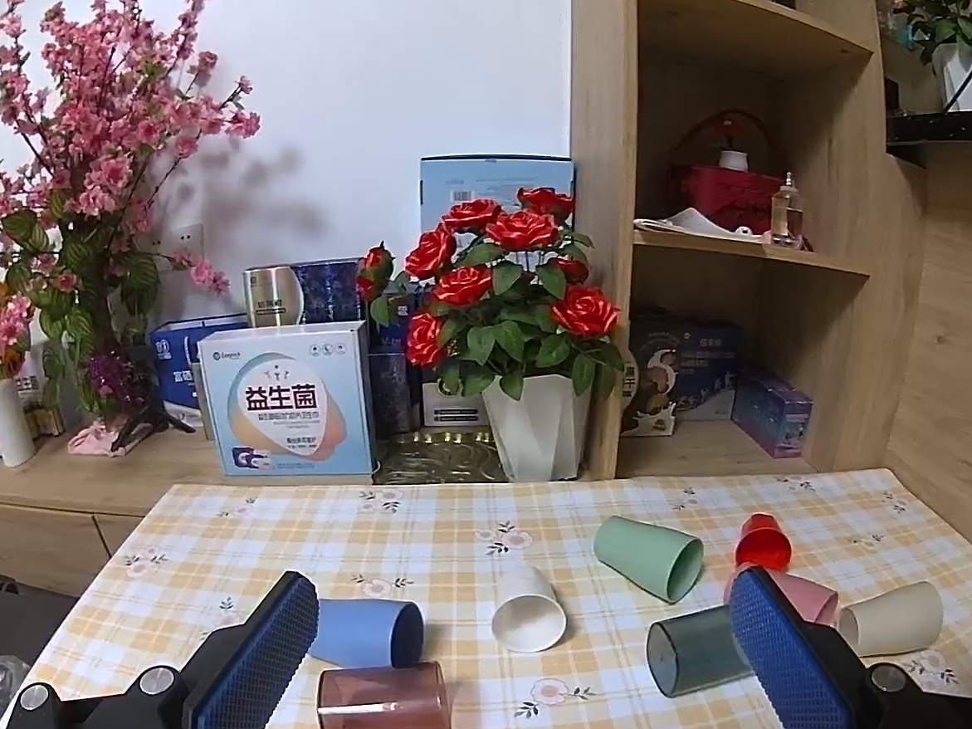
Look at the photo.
<question>Does moving the brown cup at column 369, row 711 to where the green cup at column 660, row 557 is mean moving it farther from the camera or closer to the camera?</question>
<answer>farther</answer>
<question>Compared with 6 in, is the white cup at column 531, row 618 narrower?</question>
<answer>yep</answer>
<question>With the brown cup at column 369, row 711 as the goal, is the required motion of the white cup at column 531, row 618 to the left or to the right in the image?</question>
<answer>left</answer>
